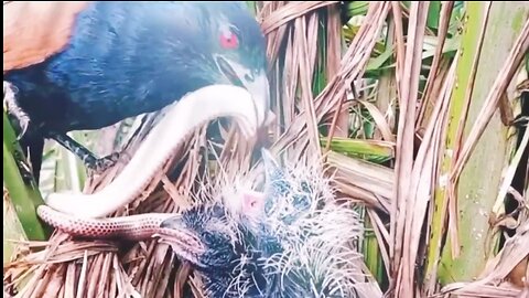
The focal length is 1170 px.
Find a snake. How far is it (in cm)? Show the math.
Location: (161, 147)
Edges: (66, 213), (245, 89)
Apparent size = √((245 - 66)² + (213 - 89)²) = 218 px
Real size ≈ 11.0 cm
Distance = focal length · real size / apparent size = 1170 · 11.0 / 218 = 59.0 cm
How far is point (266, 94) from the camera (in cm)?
57.1
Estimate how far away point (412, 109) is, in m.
0.550
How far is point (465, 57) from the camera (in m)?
0.537
